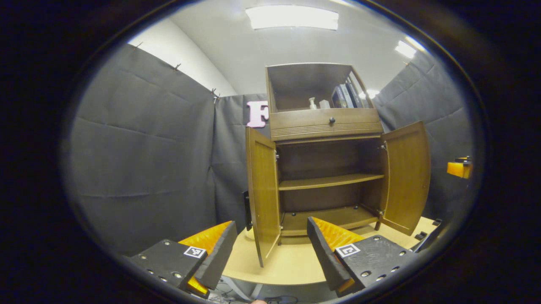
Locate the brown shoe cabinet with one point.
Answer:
(325, 126)

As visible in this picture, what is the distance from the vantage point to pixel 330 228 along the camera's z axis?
96 mm

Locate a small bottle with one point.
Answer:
[312,104]

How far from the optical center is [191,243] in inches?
2.68

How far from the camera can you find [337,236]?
0.08 metres

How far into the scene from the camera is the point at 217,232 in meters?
0.09

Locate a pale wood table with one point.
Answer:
(296, 261)
